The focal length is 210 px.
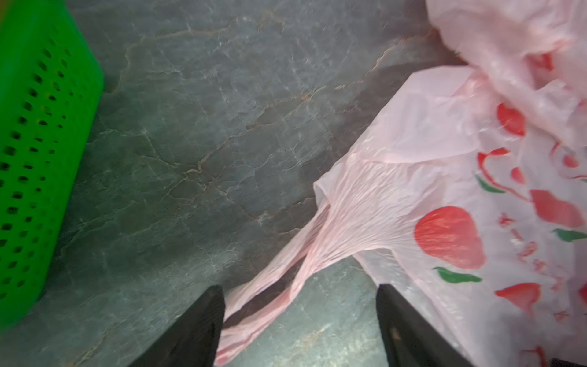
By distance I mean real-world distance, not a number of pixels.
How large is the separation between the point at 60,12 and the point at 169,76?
2.85 inches

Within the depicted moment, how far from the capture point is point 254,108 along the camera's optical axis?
20.0cm

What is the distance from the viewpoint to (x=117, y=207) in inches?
6.28

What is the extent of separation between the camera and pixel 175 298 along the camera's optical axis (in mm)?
156

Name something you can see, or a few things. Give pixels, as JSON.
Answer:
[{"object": "bag handle", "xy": [317, 241]}]

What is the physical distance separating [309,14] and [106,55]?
0.206 meters

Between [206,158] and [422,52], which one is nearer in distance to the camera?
[206,158]

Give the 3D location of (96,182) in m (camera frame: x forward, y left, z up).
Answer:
(0.160, 0.155, -0.001)

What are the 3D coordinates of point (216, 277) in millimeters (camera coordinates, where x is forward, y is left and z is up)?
(165, 64, -73)

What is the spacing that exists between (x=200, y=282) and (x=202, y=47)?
20.1cm

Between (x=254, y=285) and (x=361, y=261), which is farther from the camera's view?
(x=361, y=261)

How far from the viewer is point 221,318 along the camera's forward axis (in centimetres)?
9.4

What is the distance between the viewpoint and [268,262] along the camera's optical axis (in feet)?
0.575

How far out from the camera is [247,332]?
0.530 ft

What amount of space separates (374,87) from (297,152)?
12.1 centimetres

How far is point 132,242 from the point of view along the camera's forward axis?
15.7 centimetres

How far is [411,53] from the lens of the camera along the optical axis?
0.257 meters
